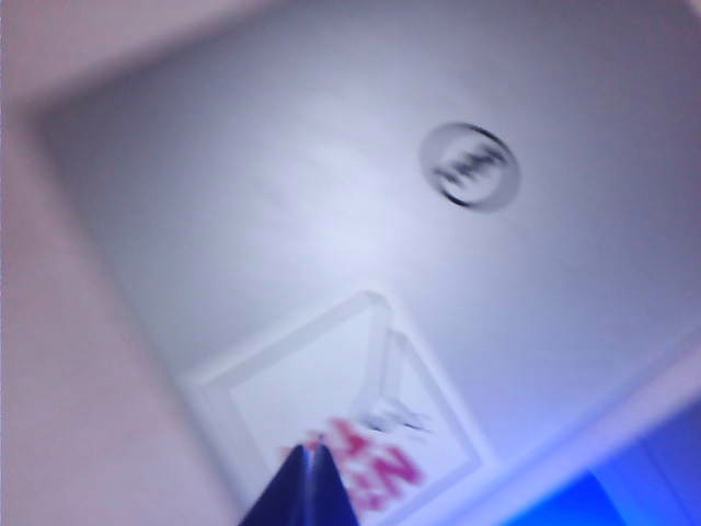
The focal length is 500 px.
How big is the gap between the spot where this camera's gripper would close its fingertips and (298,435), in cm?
10.2

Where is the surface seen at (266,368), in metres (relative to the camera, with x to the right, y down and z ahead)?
(-0.037, 0.041, 0.196)

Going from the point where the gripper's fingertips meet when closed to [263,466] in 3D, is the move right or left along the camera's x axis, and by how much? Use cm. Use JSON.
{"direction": "left", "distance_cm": 2.7}

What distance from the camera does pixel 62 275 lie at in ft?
0.67

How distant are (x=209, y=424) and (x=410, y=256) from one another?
10.3cm

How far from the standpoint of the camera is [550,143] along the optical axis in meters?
0.23

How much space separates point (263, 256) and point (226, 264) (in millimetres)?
15

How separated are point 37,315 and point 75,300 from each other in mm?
16

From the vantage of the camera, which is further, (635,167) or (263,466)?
(635,167)

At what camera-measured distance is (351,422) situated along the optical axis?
0.19 meters

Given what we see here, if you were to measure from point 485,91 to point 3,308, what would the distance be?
22.8 centimetres

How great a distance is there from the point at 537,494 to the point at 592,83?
18.8 cm

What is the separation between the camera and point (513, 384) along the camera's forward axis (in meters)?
0.20

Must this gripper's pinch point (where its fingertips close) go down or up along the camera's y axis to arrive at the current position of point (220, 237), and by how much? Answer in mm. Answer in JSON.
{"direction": "up", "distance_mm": 49}

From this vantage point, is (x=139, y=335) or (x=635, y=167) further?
(x=635, y=167)

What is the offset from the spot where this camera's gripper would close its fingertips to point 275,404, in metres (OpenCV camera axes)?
(-0.024, 0.017, 0.099)

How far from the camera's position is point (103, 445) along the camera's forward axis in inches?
7.69

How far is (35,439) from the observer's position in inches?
7.77

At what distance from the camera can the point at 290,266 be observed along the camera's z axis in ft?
0.67

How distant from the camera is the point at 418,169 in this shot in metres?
0.22

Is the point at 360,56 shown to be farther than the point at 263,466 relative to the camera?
Yes

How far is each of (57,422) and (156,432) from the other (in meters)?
0.04

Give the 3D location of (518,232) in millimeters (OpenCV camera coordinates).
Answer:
(69, -14, 218)

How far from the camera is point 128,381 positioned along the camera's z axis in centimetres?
19.8

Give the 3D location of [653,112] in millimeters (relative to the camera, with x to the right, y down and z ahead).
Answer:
(142, -73, 241)
